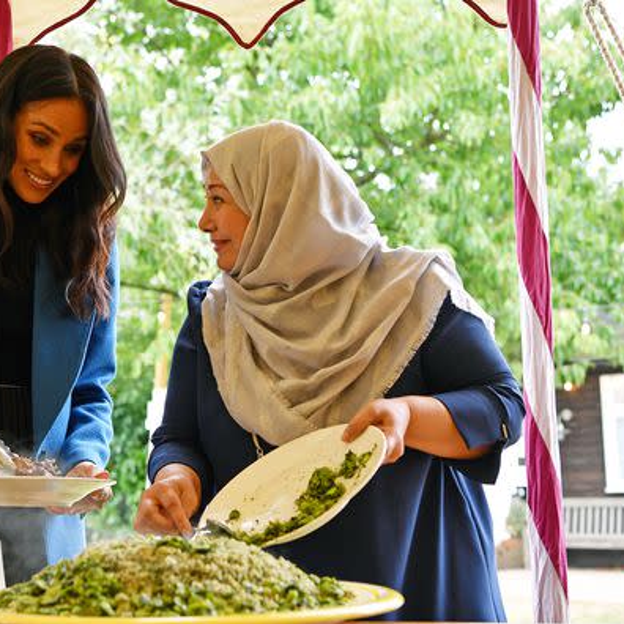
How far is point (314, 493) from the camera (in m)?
1.64
